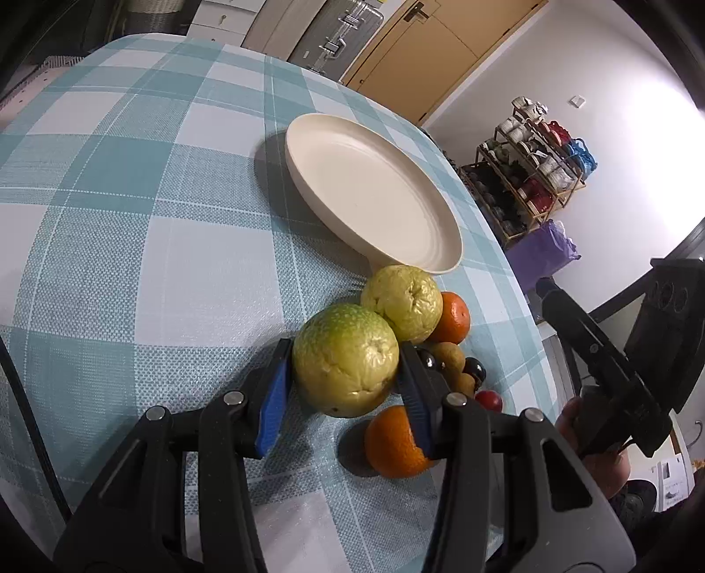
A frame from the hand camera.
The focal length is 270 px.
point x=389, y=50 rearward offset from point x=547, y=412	1.314 metres
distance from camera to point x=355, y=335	0.100 metres
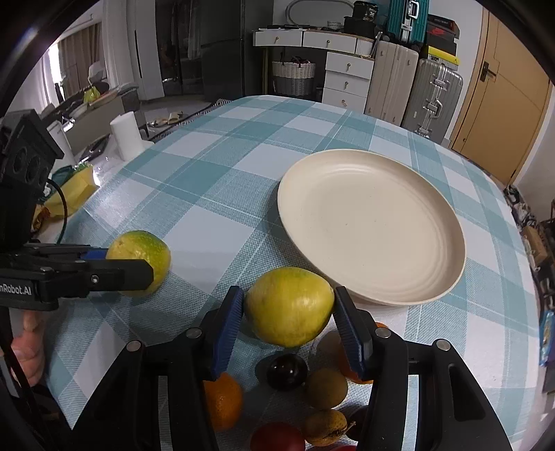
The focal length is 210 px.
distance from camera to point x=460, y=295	0.153 metres
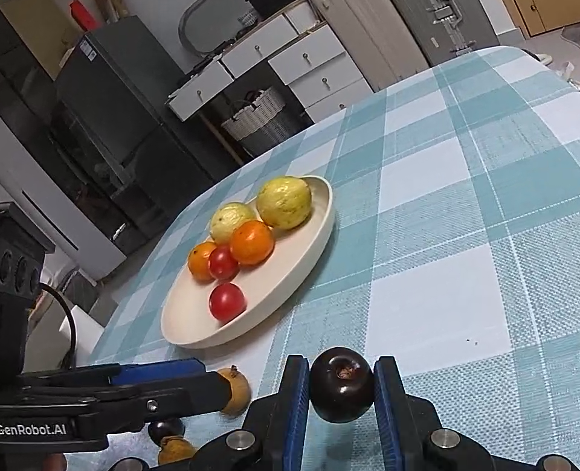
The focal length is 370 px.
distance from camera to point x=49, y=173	2.555 metres
